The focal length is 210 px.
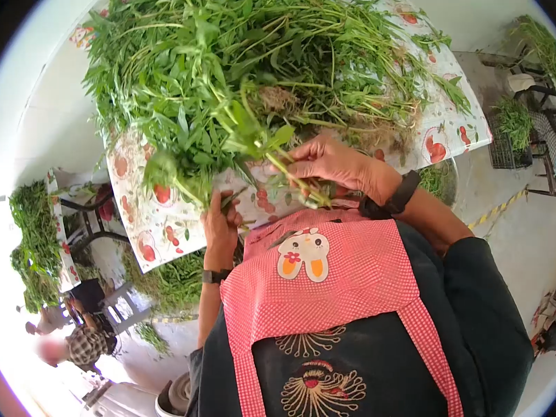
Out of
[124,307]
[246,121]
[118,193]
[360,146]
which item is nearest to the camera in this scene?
[246,121]

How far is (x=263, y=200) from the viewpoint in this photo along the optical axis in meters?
0.507

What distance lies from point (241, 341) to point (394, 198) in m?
0.263

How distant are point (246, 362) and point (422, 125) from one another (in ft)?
1.979

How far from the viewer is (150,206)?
562 millimetres

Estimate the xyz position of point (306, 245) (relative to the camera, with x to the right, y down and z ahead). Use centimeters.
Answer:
(3.6, 4.7, 26.8)

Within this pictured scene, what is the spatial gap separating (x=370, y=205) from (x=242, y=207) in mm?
305

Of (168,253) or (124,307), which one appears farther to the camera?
(124,307)

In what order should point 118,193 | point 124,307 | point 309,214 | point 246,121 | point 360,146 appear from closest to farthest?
point 246,121, point 309,214, point 360,146, point 118,193, point 124,307

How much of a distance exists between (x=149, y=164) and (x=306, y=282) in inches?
15.33

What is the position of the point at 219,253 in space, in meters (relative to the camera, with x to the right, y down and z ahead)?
(-0.106, 0.080, 0.371)

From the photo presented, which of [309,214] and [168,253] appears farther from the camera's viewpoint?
[168,253]

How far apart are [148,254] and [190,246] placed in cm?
17.1

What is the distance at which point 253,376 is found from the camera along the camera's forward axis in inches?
5.72

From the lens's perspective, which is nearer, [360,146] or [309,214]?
[309,214]

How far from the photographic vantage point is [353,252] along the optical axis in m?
0.230

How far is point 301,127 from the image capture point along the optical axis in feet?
1.531

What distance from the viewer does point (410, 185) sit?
259 mm

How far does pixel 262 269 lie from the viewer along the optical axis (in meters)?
0.240

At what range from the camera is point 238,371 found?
0.154 meters

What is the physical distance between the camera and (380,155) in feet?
1.510

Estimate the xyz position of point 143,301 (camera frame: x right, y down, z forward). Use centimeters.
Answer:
(-128.1, 85.4, 157.9)

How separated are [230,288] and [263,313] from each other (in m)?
0.082
